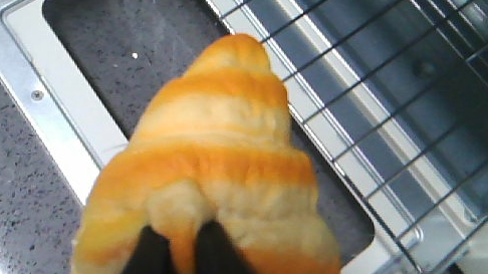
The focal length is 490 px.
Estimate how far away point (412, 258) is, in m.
0.266
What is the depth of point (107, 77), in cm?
31.9
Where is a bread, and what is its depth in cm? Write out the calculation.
Position in the image: (209, 155)
Endpoints: (97, 179), (317, 189)
Apparent span = √((317 − 97)² + (189 − 179)²) = 220 px
True span ≈ 5.8 cm
Distance = focal length × true span ÷ apparent span = 490 × 5.8 ÷ 220 = 12.9 cm
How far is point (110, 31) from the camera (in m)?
0.330
